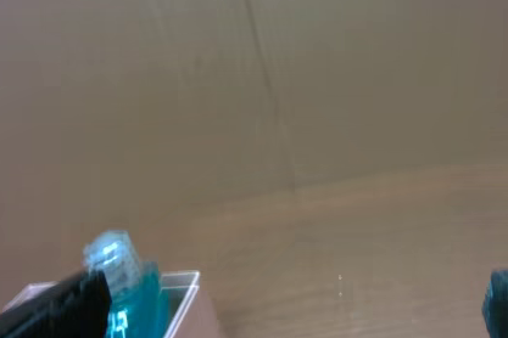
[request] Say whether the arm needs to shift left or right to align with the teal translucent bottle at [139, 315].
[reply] left
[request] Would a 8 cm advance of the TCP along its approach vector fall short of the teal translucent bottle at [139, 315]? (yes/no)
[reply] yes
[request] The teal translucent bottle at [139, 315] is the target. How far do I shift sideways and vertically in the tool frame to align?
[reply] left by 10.9 cm and down by 15.5 cm
